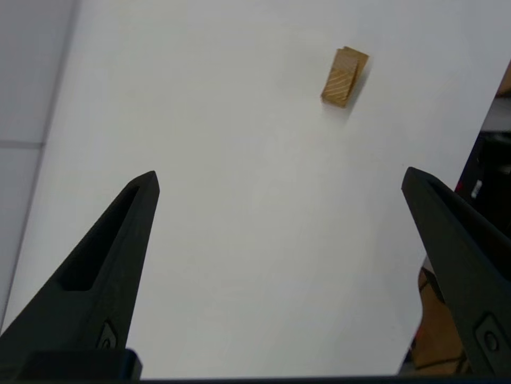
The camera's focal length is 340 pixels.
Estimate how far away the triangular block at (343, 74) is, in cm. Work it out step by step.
Actual size ~ 6.2 cm
Edges: (331, 104), (354, 50)
Apparent size = sqrt((354 - 331)**2 + (104 - 50)**2) = 59 px
Depth = focal length * actual size / apparent size = 340 * 6.2 / 59 = 35.7 cm
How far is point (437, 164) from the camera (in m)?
0.40
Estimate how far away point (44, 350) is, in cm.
6.2
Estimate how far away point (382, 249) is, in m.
0.42
